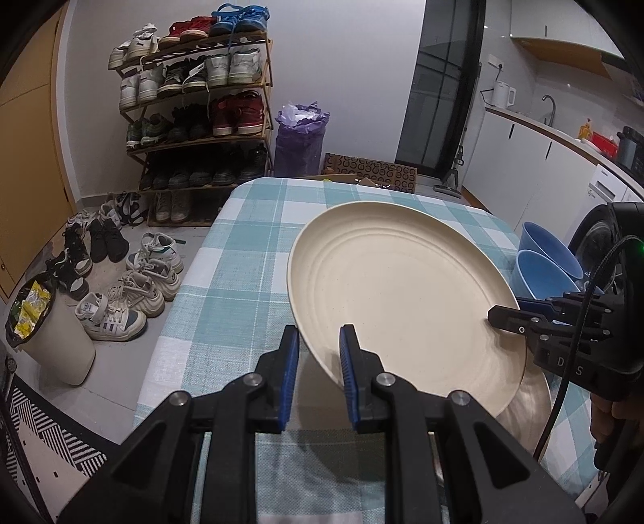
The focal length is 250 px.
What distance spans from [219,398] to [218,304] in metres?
0.200

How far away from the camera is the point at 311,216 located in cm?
40.6

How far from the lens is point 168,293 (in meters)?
0.722

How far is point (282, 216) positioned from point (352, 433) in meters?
0.327

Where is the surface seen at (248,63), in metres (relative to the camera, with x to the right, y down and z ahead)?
(-0.250, -0.705, 0.611)

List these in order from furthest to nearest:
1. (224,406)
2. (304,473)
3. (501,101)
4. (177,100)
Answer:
(501,101), (177,100), (304,473), (224,406)

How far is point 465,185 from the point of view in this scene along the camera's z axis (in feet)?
5.948

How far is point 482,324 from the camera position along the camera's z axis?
0.550ft

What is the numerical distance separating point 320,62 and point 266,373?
118.8 centimetres

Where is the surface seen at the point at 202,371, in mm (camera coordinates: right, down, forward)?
(-106, 93, 189)

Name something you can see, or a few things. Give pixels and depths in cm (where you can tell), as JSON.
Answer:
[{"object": "shoe rack", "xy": [197, 117], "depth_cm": 78.4}, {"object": "purple bag", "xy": [300, 136], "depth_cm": 76.9}, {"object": "large cream plate", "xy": [402, 294], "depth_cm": 17.5}, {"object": "white bin", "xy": [48, 334]}, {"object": "teal checked cloth", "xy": [250, 258], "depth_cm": 31.0}, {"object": "floor", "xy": [170, 324], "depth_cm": 21.8}]

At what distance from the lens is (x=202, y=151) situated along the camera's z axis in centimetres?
96.7

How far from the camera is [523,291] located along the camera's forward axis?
8.01 inches

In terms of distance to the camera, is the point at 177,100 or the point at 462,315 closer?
the point at 462,315

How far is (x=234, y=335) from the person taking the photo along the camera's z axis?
0.734ft

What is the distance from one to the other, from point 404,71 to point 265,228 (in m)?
1.086

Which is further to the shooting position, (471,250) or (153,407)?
(471,250)

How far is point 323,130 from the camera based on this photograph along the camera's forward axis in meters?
0.833
